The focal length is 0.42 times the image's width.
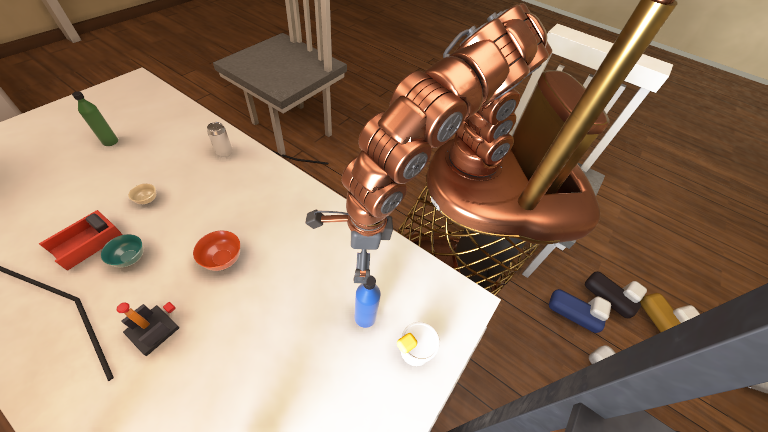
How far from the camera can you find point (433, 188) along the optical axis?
1.004m

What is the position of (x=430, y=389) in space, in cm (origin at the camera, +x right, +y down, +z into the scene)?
(11.4, 42.6, 83.7)

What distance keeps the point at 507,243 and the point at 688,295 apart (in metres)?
1.526

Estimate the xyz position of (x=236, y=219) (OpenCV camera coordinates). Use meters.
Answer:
(-0.472, 0.011, 1.091)

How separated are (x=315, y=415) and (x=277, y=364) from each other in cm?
15.1

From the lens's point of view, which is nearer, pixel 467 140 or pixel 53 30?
pixel 467 140

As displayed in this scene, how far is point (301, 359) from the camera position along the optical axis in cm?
85.3

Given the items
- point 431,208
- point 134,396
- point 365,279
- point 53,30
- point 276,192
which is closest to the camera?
point 365,279

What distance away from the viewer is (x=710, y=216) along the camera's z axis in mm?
2366

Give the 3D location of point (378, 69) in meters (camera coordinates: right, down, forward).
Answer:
(-0.051, -1.355, 3.153)

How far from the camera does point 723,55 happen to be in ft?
12.525

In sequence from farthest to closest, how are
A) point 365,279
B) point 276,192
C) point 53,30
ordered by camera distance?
point 53,30 > point 276,192 > point 365,279

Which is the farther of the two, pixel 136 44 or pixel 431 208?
pixel 136 44

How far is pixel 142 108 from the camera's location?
137.8 cm

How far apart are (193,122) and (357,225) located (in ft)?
3.704

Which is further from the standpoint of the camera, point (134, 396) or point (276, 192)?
point (276, 192)

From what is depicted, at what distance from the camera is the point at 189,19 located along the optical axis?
341.2 centimetres

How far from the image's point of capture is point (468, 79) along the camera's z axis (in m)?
0.449

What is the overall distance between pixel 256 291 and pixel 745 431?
2.219 meters

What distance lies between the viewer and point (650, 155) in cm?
272.6

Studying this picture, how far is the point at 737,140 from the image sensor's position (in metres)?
2.964

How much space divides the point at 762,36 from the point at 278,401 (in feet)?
18.157

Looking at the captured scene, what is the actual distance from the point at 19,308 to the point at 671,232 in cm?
314.0
